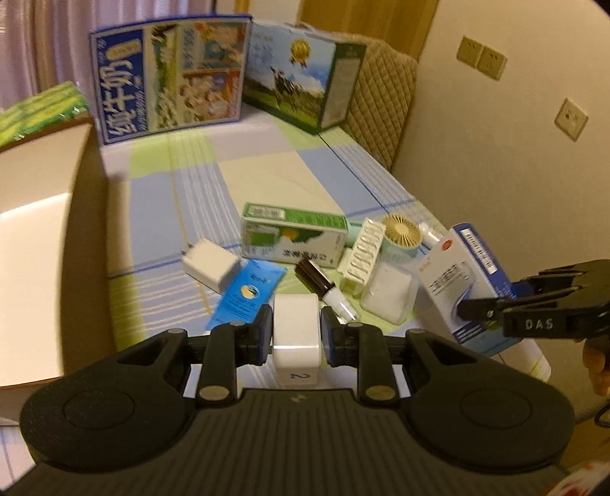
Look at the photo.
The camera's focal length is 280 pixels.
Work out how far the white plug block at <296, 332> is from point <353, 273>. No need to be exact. Around 0.17m.
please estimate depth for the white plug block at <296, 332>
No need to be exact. Around 0.13m.
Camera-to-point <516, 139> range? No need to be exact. Around 0.58m.
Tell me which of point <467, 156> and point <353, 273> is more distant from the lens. Point <467, 156>.
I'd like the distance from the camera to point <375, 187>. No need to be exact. Around 0.46m.
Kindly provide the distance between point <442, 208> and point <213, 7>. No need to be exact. Around 1.28m.
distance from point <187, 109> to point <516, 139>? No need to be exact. Around 0.81m.
